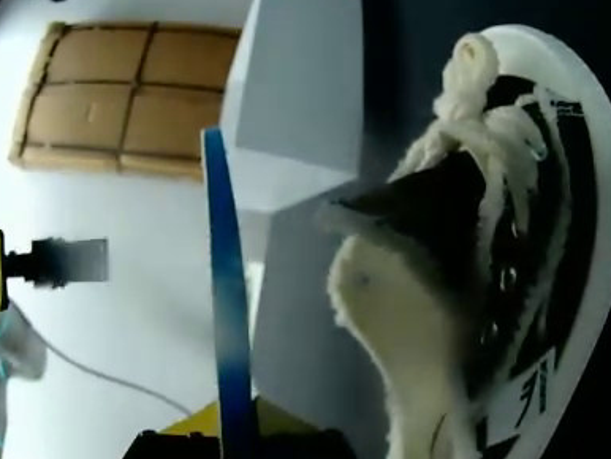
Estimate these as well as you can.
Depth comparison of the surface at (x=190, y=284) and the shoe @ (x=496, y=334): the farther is the surface at (x=190, y=284).
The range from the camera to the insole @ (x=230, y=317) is 7.6 centimeters.
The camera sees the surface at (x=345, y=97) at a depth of 37.7 centimeters.
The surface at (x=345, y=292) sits 15.6 centimeters from the camera.
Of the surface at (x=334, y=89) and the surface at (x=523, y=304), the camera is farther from the surface at (x=334, y=89).
